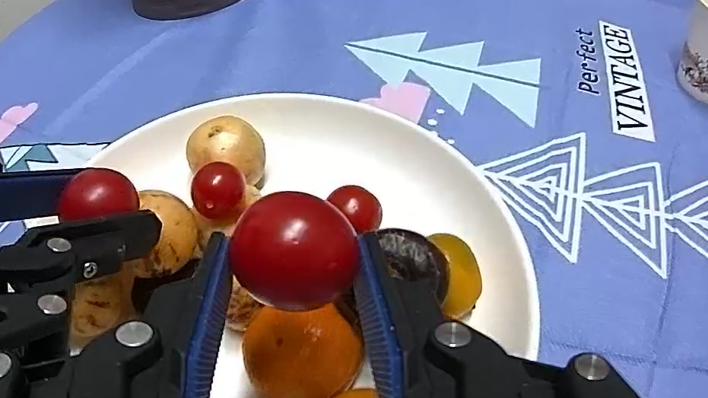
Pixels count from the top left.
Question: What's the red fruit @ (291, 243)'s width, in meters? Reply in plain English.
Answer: 0.032 m or so.

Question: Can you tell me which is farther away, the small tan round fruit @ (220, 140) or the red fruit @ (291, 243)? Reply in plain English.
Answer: I think the small tan round fruit.

